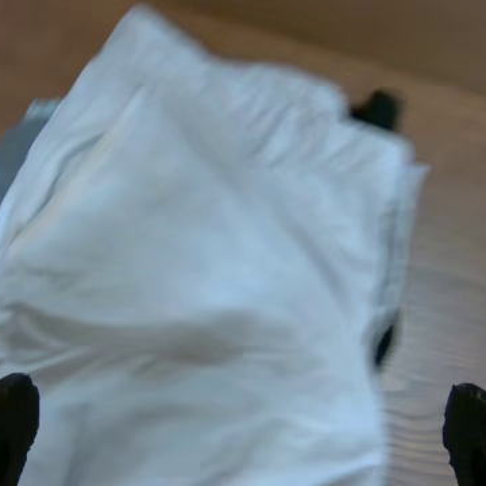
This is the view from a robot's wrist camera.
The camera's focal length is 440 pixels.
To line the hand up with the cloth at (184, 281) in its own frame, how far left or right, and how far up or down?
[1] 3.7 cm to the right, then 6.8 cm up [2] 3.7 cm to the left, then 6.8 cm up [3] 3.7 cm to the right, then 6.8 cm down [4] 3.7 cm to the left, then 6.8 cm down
[4]
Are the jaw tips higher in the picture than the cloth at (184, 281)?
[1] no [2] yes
[1]
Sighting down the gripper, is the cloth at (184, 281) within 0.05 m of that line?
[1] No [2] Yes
[1]
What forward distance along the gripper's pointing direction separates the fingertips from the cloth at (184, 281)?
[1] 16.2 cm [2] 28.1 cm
[1]
